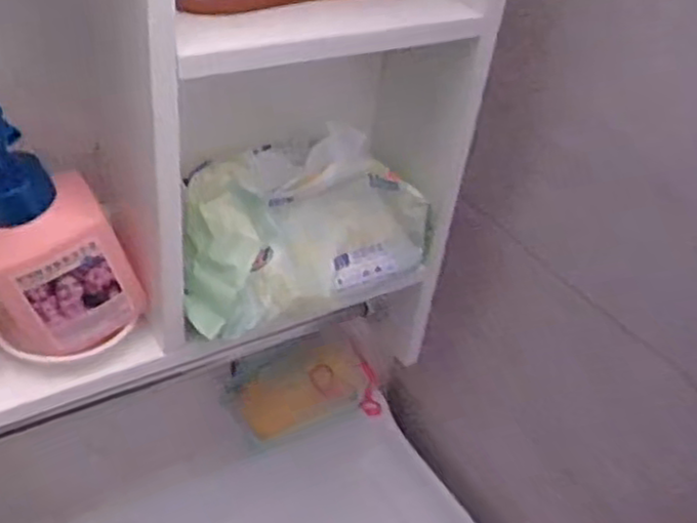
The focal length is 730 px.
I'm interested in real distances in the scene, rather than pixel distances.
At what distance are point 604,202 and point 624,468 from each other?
244 millimetres

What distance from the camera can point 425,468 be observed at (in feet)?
2.856

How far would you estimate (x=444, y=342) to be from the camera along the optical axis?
0.803m

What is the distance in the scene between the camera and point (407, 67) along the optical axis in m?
0.594

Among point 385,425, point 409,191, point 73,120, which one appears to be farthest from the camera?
point 385,425

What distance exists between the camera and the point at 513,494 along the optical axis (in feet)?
2.600

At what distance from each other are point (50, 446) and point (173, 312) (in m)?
0.307

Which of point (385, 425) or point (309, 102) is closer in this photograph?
point (309, 102)

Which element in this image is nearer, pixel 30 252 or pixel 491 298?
pixel 30 252

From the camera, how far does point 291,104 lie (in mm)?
711

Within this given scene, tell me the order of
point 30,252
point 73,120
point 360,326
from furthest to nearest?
point 360,326 → point 73,120 → point 30,252

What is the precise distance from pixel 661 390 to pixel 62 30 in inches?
20.34

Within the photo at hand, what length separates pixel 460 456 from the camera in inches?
32.93

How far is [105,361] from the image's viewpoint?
52.7 centimetres

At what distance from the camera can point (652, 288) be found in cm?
58.2

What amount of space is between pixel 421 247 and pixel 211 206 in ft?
0.622

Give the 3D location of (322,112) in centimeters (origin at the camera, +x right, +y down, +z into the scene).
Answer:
(-2.5, -14.1, 69.2)

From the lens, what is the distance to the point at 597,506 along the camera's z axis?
71.4 centimetres

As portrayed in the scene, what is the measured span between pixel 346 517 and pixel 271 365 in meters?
0.221

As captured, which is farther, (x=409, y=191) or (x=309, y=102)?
(x=309, y=102)

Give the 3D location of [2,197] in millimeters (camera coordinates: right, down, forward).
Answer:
(-206, -38, 432)

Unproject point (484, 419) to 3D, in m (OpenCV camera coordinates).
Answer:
(0.148, 0.172, 0.798)

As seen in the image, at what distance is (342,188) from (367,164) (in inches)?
1.05
